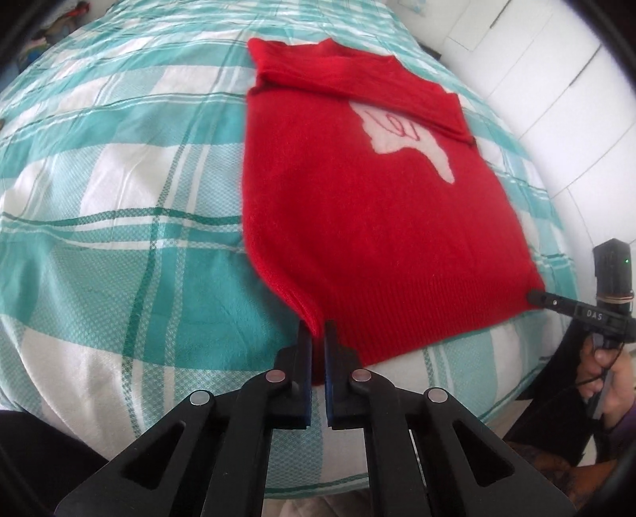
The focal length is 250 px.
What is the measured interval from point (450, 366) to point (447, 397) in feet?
0.362

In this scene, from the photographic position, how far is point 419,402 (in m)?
0.066

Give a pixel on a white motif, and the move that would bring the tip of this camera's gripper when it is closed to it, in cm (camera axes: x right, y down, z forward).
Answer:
(402, 135), offset (9.8, -17.8, 10.5)

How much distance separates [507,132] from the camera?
41.2 cm

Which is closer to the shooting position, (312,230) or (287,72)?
(312,230)

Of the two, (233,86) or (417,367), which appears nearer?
(417,367)

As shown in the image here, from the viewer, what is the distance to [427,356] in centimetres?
14.6

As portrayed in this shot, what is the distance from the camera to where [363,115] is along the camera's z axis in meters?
0.236

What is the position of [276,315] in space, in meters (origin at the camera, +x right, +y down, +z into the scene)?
(-0.020, 0.027, 0.124)

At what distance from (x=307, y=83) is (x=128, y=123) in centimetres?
19.7

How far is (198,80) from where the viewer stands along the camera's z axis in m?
0.208

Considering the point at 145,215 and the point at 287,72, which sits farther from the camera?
the point at 287,72

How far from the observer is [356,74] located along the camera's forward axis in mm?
259

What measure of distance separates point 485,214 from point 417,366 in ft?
0.639

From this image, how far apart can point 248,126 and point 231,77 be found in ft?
0.421

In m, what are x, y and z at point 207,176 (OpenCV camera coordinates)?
(-0.078, -0.064, 0.159)

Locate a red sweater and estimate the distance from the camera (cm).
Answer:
(358,207), 16.9 cm

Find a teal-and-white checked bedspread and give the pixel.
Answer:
[119,191]

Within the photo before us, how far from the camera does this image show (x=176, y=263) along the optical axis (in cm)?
12.2

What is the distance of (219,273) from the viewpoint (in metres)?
0.126
